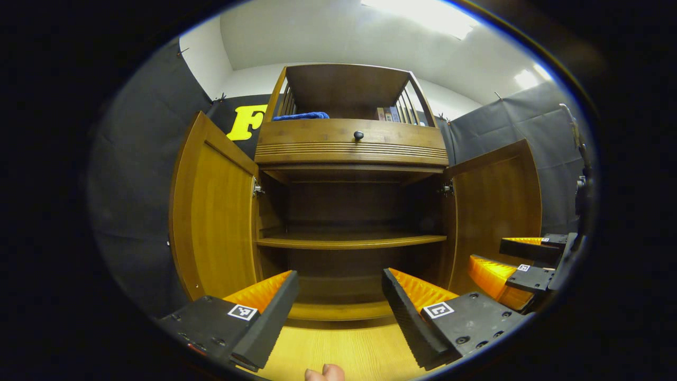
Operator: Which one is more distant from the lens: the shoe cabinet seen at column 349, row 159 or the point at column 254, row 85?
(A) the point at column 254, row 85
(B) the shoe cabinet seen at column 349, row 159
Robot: A
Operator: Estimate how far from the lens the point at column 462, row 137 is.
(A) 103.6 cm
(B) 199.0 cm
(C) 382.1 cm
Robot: A
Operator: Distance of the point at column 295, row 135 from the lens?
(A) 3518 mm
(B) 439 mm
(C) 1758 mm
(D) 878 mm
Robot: B
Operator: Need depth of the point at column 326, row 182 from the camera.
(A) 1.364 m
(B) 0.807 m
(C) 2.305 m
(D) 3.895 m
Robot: B
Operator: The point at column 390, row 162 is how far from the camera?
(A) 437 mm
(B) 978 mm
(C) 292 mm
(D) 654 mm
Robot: A
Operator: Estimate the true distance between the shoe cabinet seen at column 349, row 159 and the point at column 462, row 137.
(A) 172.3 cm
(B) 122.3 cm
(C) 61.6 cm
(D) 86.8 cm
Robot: B
